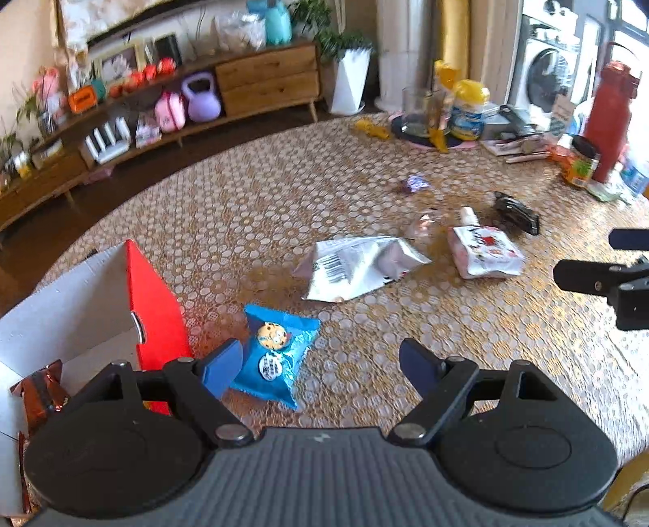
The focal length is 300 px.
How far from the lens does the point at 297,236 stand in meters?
0.36

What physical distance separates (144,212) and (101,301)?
222 mm

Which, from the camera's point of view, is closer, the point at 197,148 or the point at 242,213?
the point at 242,213

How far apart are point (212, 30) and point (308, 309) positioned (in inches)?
70.17

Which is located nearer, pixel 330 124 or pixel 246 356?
pixel 246 356

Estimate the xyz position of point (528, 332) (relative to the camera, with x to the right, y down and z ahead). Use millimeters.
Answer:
(215, 64, 257)

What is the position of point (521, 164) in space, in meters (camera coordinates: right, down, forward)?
(0.361, -0.191, 0.437)

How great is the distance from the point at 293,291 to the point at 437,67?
407mm

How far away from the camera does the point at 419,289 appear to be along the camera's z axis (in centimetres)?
30.2

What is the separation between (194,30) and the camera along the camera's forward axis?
3.912 ft

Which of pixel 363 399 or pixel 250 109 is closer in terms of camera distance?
pixel 363 399

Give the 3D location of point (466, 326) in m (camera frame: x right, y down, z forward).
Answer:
(0.142, 0.055, 0.271)

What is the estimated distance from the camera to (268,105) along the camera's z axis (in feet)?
4.57

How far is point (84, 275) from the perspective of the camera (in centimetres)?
22.5

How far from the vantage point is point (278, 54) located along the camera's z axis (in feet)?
3.90

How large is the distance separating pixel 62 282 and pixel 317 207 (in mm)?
316

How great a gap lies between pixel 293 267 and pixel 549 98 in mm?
2245

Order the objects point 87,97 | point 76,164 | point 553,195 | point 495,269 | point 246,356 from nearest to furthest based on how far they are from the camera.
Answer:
point 246,356 < point 495,269 < point 553,195 < point 87,97 < point 76,164

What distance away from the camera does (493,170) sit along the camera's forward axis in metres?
0.42

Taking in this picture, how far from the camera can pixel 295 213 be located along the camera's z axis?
38.6 centimetres

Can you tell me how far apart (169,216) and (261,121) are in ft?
4.65

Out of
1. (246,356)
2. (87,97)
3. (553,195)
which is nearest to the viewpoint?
(246,356)

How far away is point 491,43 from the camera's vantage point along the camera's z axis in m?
1.03
